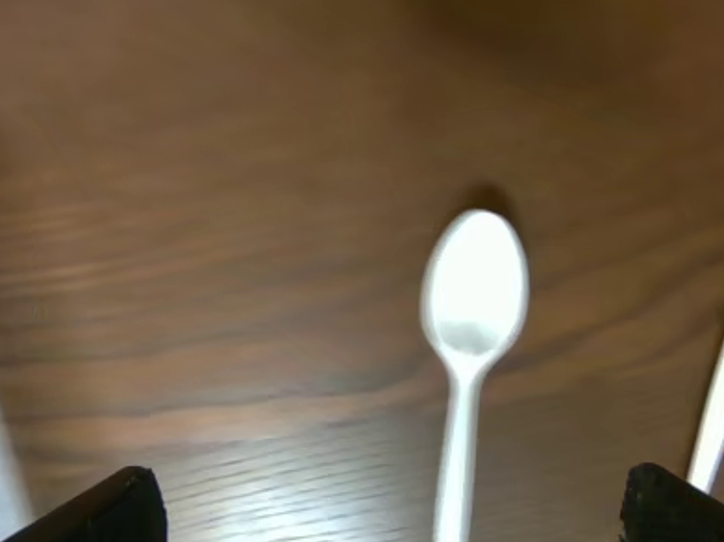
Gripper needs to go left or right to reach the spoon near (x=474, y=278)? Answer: right
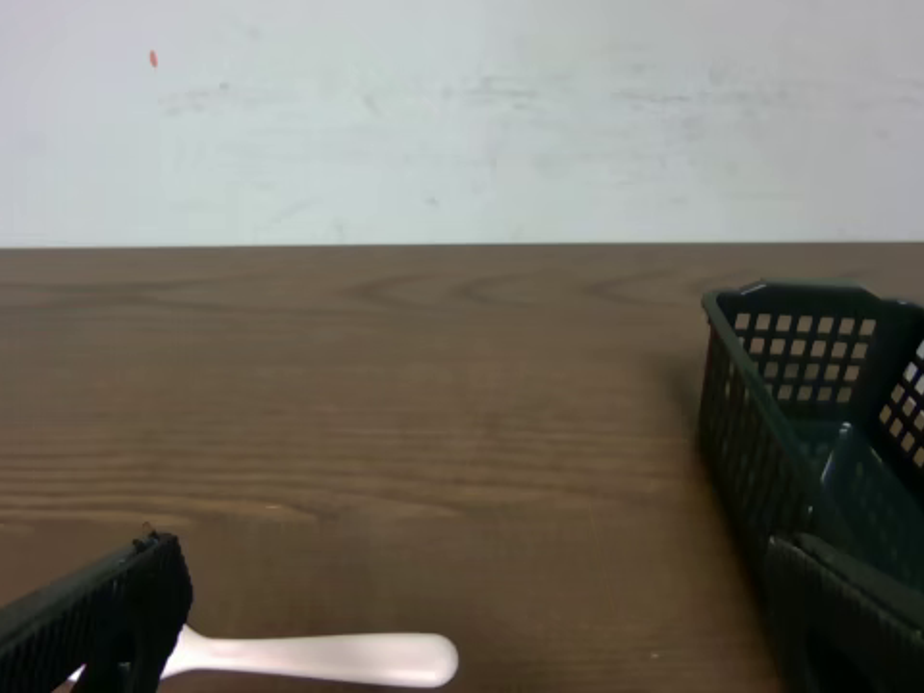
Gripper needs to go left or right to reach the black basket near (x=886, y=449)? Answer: right
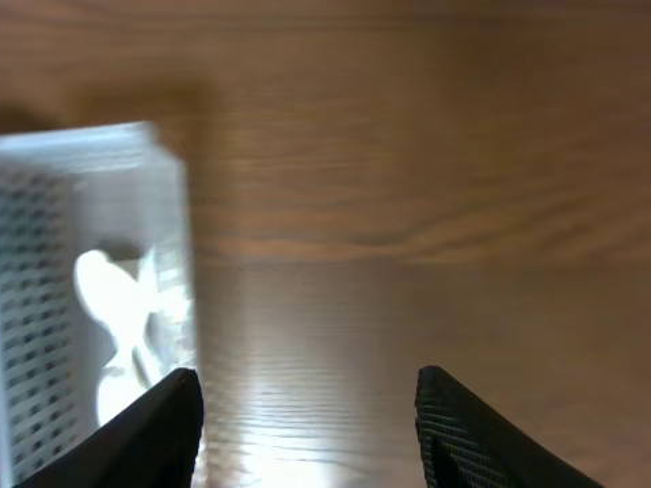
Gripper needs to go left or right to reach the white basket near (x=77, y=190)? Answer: left
